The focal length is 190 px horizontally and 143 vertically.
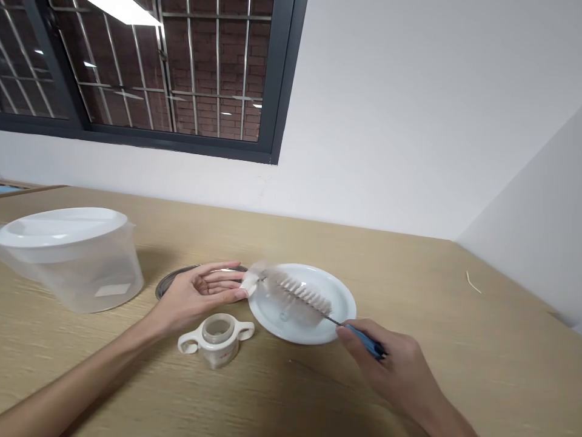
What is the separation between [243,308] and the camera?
366 millimetres

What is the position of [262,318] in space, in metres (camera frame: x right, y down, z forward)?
(-0.046, 0.213, 0.302)

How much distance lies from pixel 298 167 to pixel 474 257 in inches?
37.36

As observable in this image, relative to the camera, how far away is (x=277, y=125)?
66.5 cm

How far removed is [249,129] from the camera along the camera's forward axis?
1458 mm

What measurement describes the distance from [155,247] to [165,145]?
0.58 metres

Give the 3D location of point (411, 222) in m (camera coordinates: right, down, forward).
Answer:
(0.648, 0.027, 1.067)

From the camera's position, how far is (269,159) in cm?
73.0

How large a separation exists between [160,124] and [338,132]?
160.3 centimetres

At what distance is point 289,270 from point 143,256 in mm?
409

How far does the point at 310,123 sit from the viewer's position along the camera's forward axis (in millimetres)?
1062

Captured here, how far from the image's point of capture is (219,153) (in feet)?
2.45

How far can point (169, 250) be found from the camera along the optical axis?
1.702 feet

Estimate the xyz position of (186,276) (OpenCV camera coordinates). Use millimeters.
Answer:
(-146, 107, 252)

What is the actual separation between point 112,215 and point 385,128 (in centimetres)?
119.4

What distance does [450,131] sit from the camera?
91.0 cm

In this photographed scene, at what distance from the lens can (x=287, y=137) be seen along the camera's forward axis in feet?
3.54

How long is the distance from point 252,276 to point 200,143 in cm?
75.8
